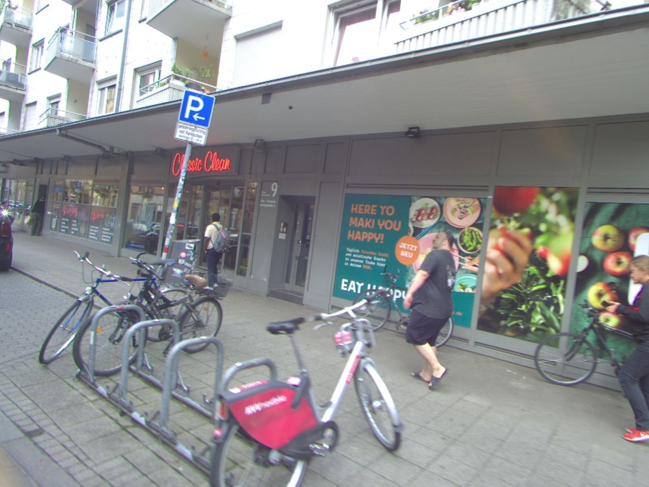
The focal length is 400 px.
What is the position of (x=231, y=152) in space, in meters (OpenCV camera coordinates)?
(-2.27, -2.15, 10.09)

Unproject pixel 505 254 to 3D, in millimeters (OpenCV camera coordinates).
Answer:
(2669, 151, 5740)

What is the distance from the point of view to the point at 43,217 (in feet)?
62.6

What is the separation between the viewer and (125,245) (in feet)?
45.3

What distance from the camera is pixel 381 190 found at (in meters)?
7.21

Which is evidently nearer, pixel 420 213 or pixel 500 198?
pixel 500 198

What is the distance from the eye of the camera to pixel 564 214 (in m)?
5.29

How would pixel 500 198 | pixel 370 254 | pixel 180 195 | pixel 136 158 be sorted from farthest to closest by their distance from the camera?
pixel 136 158 > pixel 180 195 > pixel 370 254 > pixel 500 198

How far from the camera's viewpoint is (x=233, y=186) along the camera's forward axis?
10.9 m

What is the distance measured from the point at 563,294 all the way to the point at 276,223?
19.1 ft

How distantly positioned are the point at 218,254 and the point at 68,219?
36.5ft

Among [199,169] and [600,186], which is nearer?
[600,186]

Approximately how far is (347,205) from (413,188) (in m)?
1.42

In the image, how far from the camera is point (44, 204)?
1911 centimetres

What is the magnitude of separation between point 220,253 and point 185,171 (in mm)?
3359

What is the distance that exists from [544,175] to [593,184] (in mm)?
625

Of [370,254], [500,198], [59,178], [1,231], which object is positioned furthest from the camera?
[59,178]

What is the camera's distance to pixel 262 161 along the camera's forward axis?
31.0 ft

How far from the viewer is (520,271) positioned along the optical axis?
5.60 metres

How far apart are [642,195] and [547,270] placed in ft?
4.64

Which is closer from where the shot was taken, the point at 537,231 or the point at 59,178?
the point at 537,231

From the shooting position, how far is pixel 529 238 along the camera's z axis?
5.56 meters

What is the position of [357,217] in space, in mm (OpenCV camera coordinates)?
(645, -474, 7559)
